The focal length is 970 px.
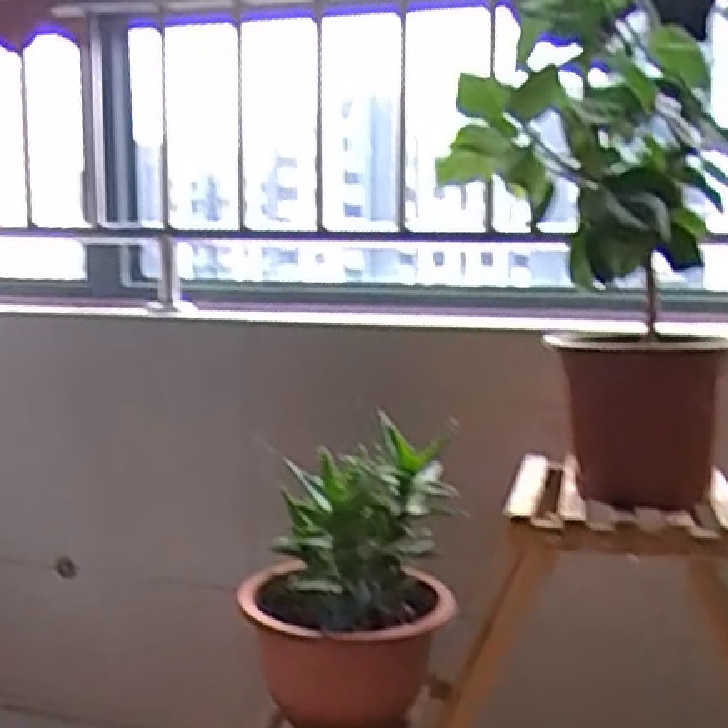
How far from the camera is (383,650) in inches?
38.23

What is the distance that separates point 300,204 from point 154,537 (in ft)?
4.264

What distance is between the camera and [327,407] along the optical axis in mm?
1376

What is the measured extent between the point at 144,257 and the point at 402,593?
801mm

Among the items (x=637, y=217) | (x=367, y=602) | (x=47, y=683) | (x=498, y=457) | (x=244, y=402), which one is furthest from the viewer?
(x=47, y=683)

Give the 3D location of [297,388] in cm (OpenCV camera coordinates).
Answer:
(-9.5, 3.6, 137.3)

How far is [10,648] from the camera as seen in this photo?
62.22 inches

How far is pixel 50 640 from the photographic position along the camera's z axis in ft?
5.136

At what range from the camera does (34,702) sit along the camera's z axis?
1553 mm

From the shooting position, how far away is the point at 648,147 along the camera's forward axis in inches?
38.39

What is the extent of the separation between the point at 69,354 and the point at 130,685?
0.532 metres

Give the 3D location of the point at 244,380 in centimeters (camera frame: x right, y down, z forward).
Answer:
(-17.3, 2.4, 139.8)

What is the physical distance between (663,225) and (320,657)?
53.1cm

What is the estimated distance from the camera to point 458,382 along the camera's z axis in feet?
4.255

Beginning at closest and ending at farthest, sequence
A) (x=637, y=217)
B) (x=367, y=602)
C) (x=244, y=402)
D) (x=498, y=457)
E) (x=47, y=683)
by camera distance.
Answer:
(x=637, y=217) < (x=367, y=602) < (x=498, y=457) < (x=244, y=402) < (x=47, y=683)

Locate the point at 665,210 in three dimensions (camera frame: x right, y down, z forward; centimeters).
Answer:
(27.2, -13.8, 88.1)

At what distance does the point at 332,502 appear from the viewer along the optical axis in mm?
995

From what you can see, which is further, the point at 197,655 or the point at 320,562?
the point at 197,655

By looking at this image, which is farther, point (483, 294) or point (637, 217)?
point (483, 294)

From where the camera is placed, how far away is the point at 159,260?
5.329 feet

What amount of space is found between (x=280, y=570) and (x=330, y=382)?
12.79 inches

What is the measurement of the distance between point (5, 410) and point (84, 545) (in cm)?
25.2

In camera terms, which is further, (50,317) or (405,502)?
(50,317)
